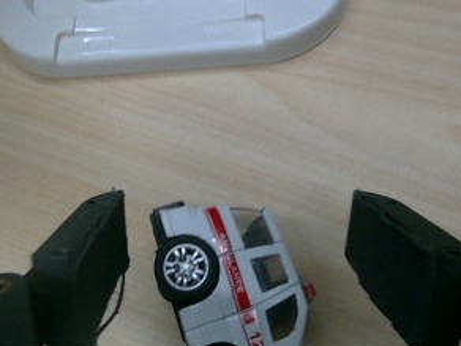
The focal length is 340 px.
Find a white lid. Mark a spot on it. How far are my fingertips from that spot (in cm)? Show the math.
Where the fingertips would meet: pixel (235, 209), depth ≈ 11.2 cm
White lid: pixel (70, 37), depth ≈ 15.9 cm
Forward = object depth − fingertip depth = 15.9 − 11.2 = 4.7 cm
Right of the fingertips ≈ -7.3 cm
Down from the fingertips ≈ -7.7 cm
Total distance = √(forward² + right² + down²) = √(4.7² + (-7.3)² + (-7.7)²) = 11.6 cm
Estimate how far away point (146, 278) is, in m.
0.133
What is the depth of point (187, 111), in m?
0.151
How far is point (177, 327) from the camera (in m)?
0.127
